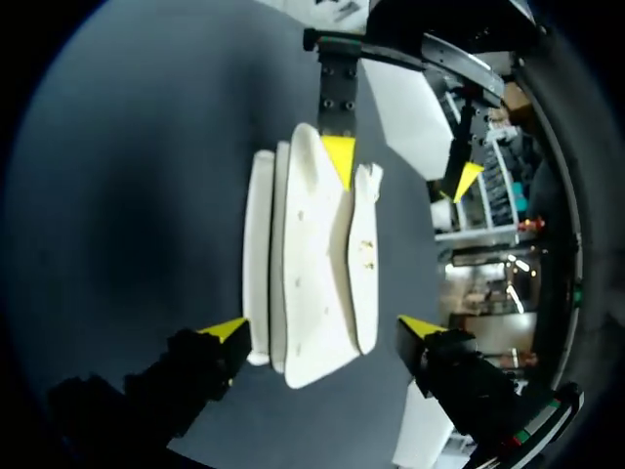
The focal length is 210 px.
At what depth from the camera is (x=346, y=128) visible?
0.105 m

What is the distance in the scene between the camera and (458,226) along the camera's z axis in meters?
2.059

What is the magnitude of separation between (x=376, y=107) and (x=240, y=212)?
0.444m

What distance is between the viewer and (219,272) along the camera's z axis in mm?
147

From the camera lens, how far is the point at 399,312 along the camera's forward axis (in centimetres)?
36.7

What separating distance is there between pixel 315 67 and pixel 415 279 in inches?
19.22

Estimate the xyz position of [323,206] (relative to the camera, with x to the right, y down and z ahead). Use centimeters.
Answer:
(0.1, -2.7, 15.6)

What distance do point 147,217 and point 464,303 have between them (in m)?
4.487

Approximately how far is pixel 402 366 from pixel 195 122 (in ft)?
1.734

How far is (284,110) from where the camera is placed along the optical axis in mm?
211

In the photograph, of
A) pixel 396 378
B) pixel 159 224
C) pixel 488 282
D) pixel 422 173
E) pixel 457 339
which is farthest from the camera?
pixel 488 282

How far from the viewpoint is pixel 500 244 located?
1.897 m

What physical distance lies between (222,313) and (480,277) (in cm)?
422.1

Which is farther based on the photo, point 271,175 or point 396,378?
point 396,378

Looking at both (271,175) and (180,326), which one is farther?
(271,175)

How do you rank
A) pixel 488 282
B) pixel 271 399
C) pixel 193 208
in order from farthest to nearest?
pixel 488 282
pixel 271 399
pixel 193 208

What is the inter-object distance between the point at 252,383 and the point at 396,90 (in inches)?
23.57

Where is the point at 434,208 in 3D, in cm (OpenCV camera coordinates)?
(133.8, -40.9, 221.9)

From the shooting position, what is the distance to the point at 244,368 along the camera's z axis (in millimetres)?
147

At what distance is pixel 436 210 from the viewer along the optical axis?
2194 mm

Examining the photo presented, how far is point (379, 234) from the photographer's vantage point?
0.332 meters

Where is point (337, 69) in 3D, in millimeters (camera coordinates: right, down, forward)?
(8, -100, 89)

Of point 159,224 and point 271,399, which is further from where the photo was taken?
point 271,399
